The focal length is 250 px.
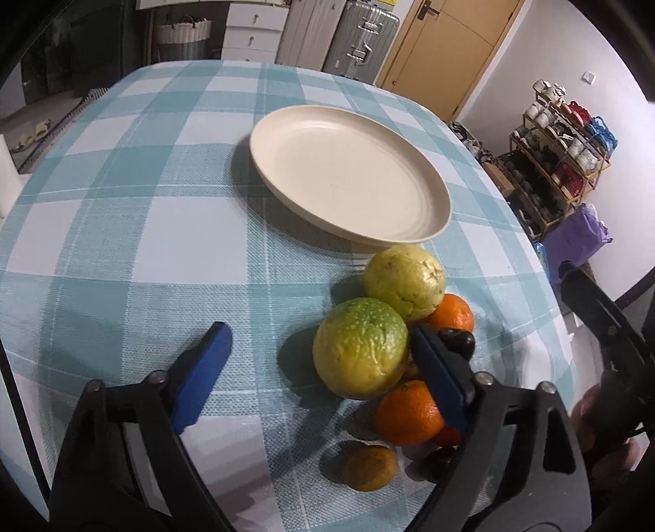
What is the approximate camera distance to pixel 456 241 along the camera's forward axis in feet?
0.77

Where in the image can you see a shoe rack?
[561, 153]

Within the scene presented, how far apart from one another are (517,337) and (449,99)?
2564mm

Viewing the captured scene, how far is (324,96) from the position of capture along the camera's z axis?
1.151ft

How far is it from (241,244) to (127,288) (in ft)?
0.27

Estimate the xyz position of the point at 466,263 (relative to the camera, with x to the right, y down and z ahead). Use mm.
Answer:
(146, 7, 222)

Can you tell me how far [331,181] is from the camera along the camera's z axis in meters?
0.22

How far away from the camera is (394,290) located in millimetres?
130

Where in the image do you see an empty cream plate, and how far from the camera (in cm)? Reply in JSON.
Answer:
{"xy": [348, 172], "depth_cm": 23.4}

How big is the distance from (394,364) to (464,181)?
1.120 ft

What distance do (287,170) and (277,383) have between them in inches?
6.63

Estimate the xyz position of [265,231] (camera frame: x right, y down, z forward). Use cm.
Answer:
(-3.9, -1.8, 17.4)

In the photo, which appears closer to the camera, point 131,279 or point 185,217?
point 131,279

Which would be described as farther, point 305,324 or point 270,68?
point 270,68

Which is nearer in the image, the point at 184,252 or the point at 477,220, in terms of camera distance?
the point at 184,252

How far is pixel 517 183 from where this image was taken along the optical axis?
1.25 meters

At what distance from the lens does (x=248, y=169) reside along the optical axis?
20.4 centimetres

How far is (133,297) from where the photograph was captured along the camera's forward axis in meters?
0.12

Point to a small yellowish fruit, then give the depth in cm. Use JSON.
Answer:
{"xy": [369, 467], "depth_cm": 8.6}

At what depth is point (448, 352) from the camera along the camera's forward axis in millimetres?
83
